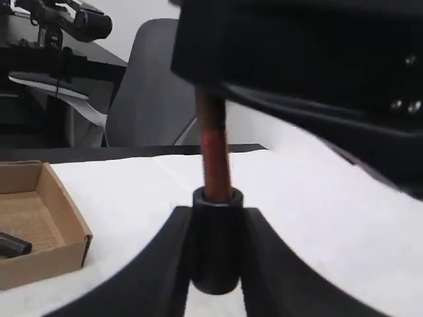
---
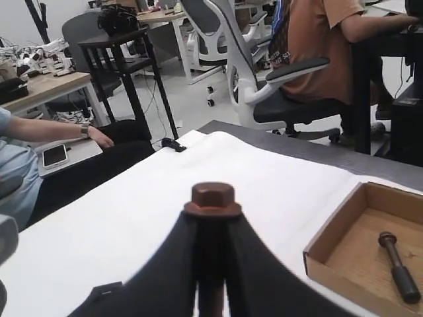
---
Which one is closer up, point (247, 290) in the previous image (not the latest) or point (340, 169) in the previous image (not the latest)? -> point (247, 290) in the previous image (not the latest)
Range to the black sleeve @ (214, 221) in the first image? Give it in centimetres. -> 10.2
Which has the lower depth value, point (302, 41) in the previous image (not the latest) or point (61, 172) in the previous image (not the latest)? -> point (302, 41) in the previous image (not the latest)
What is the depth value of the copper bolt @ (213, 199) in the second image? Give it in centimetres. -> 10.9
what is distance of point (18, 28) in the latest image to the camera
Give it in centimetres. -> 323.5
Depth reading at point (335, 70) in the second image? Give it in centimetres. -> 140.2
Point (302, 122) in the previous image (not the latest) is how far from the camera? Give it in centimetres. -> 8.3
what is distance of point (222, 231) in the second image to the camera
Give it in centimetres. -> 10.2
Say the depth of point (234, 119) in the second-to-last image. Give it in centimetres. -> 99.4
